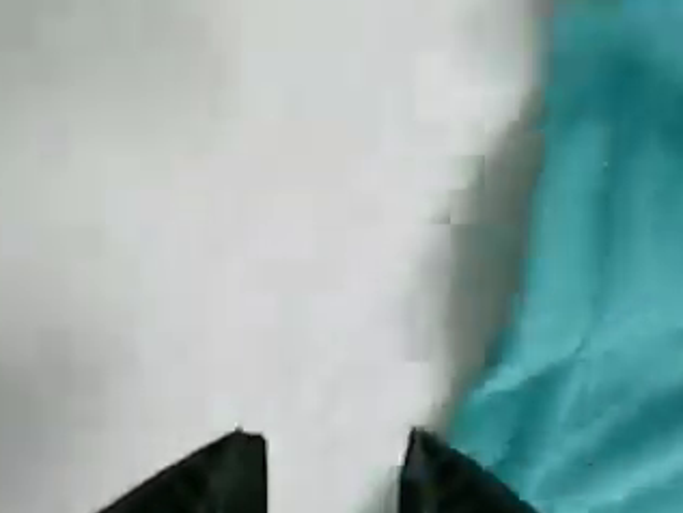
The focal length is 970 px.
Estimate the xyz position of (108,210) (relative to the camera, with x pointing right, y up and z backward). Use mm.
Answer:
(-41, 8, -170)

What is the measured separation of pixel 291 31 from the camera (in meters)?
0.16

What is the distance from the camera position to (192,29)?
0.523 ft

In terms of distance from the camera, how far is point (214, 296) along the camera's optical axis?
0.18m

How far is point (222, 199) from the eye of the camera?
0.559ft

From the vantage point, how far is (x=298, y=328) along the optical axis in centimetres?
18.0

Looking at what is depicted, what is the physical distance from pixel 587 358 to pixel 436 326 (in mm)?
28

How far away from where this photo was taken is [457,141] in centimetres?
16.8

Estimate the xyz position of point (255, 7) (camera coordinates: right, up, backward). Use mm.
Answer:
(-14, 40, -159)

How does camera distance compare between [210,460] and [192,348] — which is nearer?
[210,460]

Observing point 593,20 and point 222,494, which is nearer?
point 222,494

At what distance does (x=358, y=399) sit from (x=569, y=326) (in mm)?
42

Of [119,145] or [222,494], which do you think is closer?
[222,494]

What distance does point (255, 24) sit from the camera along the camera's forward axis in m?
0.16

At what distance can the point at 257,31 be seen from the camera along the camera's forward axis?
6.30 inches

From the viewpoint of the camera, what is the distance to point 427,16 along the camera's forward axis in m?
0.16

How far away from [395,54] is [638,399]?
0.256 feet

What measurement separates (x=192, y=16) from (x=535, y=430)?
96mm

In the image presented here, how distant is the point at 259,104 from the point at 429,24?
31 mm

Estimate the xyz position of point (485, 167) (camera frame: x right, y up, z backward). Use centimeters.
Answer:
(2.5, 1.5, -17.0)

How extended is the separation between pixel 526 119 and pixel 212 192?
55mm
